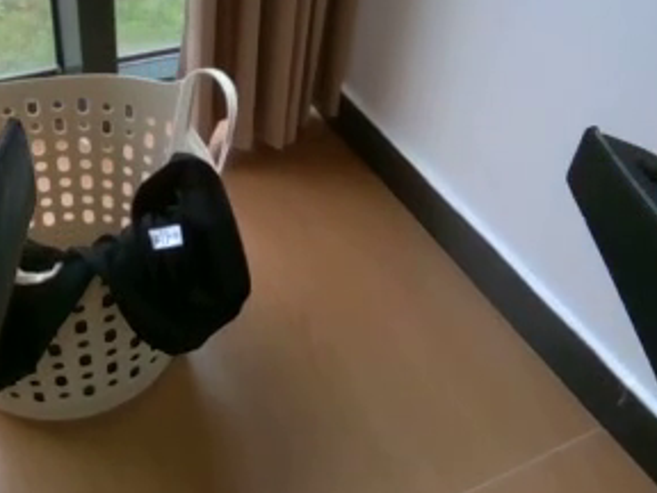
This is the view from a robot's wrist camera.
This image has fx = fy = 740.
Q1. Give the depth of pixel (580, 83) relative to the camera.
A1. 97.8cm

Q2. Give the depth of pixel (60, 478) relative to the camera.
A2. 89.5cm

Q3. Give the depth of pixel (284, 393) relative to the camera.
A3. 102.3cm

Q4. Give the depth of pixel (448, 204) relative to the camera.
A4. 124.8cm

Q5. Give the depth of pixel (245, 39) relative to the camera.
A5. 122.3cm

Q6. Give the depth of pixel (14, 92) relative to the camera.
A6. 95.7cm

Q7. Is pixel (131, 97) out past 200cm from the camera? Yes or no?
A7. no

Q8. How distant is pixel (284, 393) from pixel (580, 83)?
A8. 56.5cm

